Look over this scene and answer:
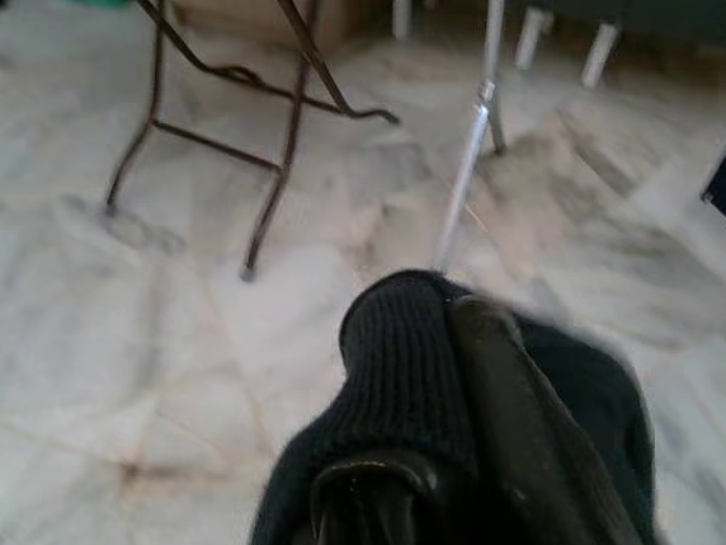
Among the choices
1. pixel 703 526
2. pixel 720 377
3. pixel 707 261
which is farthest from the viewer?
pixel 707 261

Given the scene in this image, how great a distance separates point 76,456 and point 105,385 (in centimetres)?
12.4

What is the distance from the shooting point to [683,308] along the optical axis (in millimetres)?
977

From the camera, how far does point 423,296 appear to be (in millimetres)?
92

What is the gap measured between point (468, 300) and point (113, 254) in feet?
3.706

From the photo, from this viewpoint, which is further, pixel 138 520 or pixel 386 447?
pixel 138 520

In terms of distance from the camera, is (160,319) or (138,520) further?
(160,319)

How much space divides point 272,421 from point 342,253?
374 millimetres

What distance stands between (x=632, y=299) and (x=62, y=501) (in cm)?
104.9

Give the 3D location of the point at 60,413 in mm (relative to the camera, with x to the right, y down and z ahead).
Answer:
(-521, 242, 863)

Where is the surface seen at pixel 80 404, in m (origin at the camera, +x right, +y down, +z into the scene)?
(-0.490, 0.229, 0.871)

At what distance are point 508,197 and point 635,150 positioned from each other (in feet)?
1.224

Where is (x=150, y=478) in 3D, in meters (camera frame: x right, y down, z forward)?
(-0.337, 0.325, 0.797)

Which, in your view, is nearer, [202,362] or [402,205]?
[202,362]

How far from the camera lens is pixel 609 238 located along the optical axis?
1.086 m

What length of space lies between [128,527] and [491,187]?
3.181 feet

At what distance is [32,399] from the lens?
2.885 feet

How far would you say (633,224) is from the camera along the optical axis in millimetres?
1112

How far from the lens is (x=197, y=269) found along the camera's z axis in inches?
41.05

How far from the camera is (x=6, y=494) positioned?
2.592ft

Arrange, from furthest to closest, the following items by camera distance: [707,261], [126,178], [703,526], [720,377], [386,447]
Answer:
[126,178]
[707,261]
[720,377]
[703,526]
[386,447]

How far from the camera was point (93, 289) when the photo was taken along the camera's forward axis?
101.8 cm

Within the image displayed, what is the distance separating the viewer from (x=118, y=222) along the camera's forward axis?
44.51 inches
